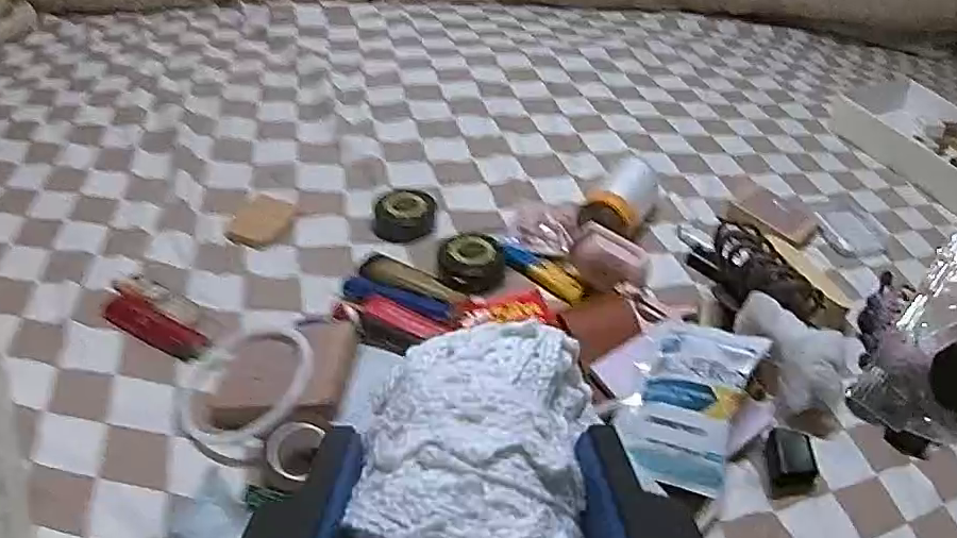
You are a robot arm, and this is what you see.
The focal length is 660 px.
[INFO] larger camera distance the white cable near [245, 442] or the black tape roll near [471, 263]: black tape roll
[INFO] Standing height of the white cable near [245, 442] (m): 0.015
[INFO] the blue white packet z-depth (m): 0.314
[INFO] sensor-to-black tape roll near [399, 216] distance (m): 0.478
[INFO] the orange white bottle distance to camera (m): 0.468
